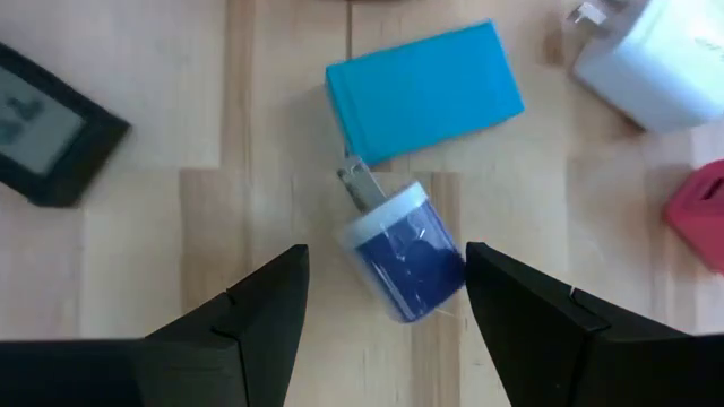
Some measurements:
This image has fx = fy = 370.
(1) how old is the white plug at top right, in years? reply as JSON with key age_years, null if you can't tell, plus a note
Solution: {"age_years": null, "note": "can't tell age from the photo"}
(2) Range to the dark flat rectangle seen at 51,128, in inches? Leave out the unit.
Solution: 4.6
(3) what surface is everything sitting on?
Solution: light wood surface
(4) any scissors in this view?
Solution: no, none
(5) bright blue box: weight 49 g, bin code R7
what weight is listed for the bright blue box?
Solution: 49 g
